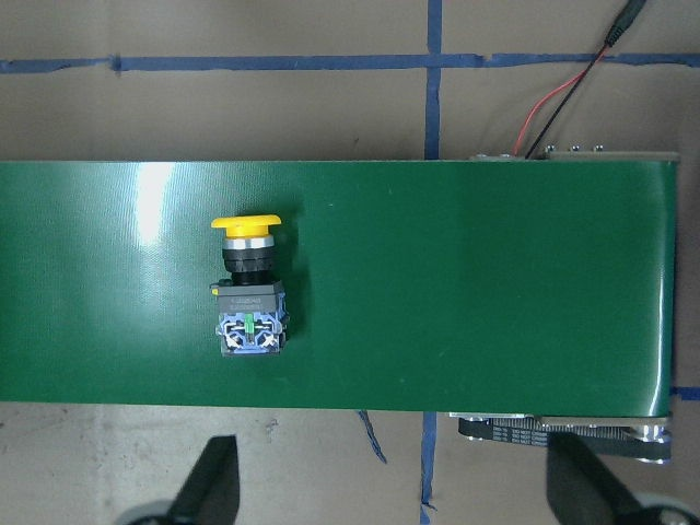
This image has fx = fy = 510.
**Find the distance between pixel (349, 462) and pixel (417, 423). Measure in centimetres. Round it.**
It's about 6 centimetres.

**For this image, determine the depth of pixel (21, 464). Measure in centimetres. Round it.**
It's roughly 39 centimetres from the lens.

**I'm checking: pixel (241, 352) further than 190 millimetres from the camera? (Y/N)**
Y.

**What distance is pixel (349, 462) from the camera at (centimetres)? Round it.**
Around 38 centimetres.

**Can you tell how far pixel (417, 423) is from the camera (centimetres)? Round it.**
That's 38 centimetres.

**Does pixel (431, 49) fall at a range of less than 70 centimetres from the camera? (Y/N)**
Y.

